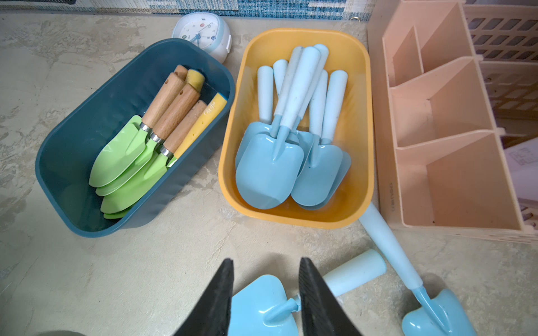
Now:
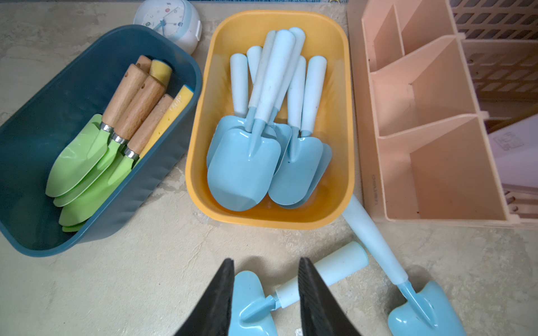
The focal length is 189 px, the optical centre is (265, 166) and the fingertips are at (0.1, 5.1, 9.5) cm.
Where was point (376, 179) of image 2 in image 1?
[394, 187]
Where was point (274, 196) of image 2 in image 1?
[296, 197]
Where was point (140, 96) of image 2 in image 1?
[178, 101]
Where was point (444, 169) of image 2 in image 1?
[460, 181]
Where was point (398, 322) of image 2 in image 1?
[412, 326]
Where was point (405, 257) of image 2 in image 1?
[420, 265]
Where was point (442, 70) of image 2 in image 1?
[459, 88]
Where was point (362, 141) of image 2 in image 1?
[379, 151]
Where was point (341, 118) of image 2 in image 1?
[361, 129]
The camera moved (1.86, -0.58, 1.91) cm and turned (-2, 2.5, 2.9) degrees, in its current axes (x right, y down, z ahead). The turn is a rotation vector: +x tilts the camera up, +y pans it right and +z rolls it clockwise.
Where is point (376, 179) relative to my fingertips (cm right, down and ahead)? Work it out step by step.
Match in image 1: (394, 187)
Lens distortion: small
Without the rotation = (394, 187) rotated by (2, -2.5, -2.9) degrees = (383, 174)
Disparity in x = 383 - 376 = 7 px, too small to triangulate
Depth by eye ~ 20.8 cm
Right of the camera = (x - centre x) * depth / focal length = (376 - 265) * 20.8 / 189 = 12.2 cm
Down from the camera = (y - centre y) * depth / focal length = (179 - 166) * 20.8 / 189 = 1.4 cm
From the fingertips = (right, down, depth) - fingertips = (12.2, 1.4, 20.8) - (0.1, 5.1, 9.5) = (12.1, -3.7, 11.3) cm
Would the fingertips close on that exact spot? no
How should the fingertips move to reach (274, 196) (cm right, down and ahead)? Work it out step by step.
Match in image 1: (296, 197)
Lens distortion: small
Without the rotation = (296, 197) rotated by (2, -2.5, -2.9) degrees = (289, 189)
Disparity in x = 289 - 274 = 15 px
Pixels from centre = 289 - 265 = 24 px
Depth = (focal length * move right - pixels from centre * move ahead) / disparity = (189 * 1.86 - 24 * 1.91) / 15 = (351.54 - 45.84) / 15 = 305.7 / 15 = 20.4 cm
Right of the camera ~ 1.0 cm
Down from the camera ~ 3.0 cm
From the fingertips = (right, down, depth) - fingertips = (1.0, 3.0, 20.4) - (0.1, 5.1, 9.5) = (0.9, -2.1, 10.9) cm
Would the fingertips close on that exact spot? no
